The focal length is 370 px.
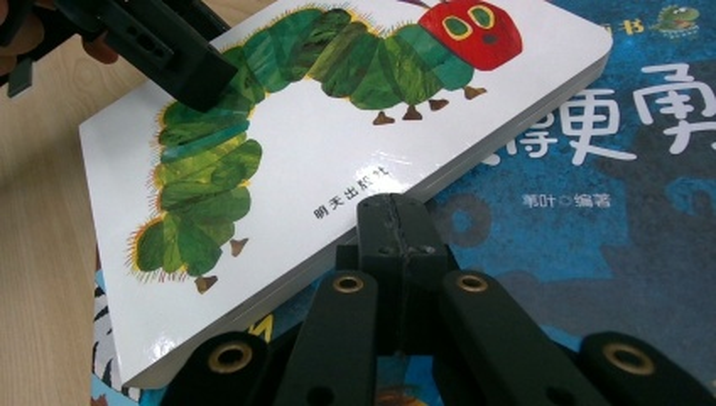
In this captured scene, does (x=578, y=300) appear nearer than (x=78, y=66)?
Yes

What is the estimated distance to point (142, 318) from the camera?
94mm

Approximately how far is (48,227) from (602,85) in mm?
274

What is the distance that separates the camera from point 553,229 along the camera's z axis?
10.2 centimetres

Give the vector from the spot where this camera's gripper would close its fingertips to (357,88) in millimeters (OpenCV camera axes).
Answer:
(-9, -46, 8)

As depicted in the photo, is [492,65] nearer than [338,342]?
No

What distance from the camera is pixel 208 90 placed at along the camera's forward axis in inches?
4.97

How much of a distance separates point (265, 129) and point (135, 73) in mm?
200

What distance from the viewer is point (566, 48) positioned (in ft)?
0.341

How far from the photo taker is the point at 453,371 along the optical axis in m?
0.069

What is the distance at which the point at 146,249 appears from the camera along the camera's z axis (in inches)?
4.15

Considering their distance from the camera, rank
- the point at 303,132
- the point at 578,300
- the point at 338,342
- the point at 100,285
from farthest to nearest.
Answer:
the point at 100,285 > the point at 303,132 > the point at 578,300 > the point at 338,342

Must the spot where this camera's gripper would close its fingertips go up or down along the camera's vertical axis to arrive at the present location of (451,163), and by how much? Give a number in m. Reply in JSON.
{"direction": "up", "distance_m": 0.019}

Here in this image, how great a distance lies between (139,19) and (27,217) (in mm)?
171

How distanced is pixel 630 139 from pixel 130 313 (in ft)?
0.490

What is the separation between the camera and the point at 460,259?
0.344 ft

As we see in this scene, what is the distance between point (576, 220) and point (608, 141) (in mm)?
29

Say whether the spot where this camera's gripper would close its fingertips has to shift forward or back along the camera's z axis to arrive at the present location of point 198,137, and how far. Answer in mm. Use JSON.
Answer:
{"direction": "forward", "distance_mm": 20}

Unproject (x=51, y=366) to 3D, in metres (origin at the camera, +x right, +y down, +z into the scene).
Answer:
(-0.135, 0.072, 0.161)

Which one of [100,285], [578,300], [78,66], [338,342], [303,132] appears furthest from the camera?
[78,66]

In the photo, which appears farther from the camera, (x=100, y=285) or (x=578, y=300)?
(x=100, y=285)

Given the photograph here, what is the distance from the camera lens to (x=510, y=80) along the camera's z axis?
10.4 cm

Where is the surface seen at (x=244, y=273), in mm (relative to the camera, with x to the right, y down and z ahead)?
(-29, 18, 94)

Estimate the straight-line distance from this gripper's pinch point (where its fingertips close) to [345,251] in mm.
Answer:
29

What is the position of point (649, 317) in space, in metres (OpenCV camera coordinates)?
(0.069, 0.027, 0.086)

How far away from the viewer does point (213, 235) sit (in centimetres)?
10.2

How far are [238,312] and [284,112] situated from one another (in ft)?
0.220
